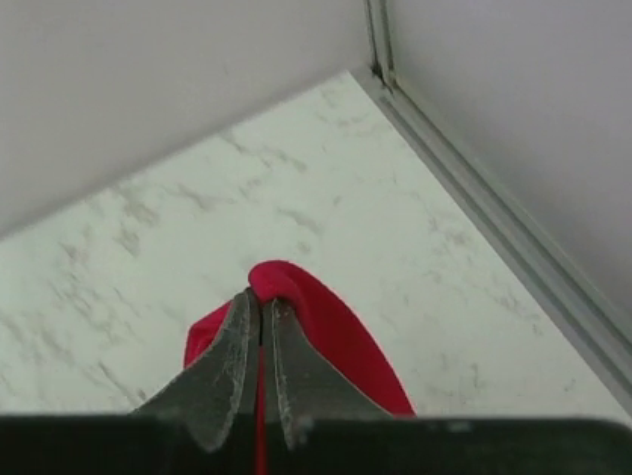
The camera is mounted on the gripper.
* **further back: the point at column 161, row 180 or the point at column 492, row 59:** The point at column 161, row 180.
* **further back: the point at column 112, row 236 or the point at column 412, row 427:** The point at column 112, row 236.
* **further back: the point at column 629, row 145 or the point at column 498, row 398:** The point at column 498, row 398.
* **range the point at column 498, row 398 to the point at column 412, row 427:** 0.560 m.
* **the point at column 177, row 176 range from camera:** 0.790 m.
